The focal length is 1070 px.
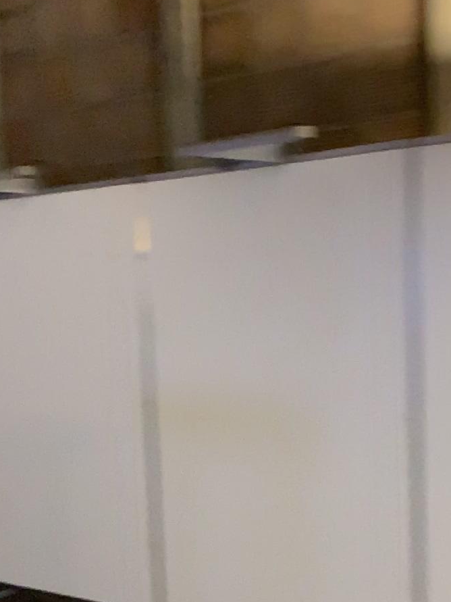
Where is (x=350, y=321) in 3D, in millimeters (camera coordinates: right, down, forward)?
(439, 73, 3806)

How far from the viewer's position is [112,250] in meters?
4.51

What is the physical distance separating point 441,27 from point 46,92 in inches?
78.3

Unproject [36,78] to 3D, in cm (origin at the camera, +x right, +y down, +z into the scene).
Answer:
(-87, -102, 508)

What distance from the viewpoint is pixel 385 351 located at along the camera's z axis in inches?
146

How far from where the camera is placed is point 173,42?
15.0 feet

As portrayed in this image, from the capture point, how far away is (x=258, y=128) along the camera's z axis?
14.2 feet

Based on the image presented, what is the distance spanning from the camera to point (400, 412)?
368 centimetres

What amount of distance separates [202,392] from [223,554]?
0.65 meters

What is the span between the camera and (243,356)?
13.4 ft

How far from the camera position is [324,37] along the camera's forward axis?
4118mm

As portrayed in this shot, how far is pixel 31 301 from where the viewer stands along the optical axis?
480 centimetres

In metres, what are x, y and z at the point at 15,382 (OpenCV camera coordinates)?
(-0.96, 0.37, 4.89)

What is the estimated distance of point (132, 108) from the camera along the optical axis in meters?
4.73
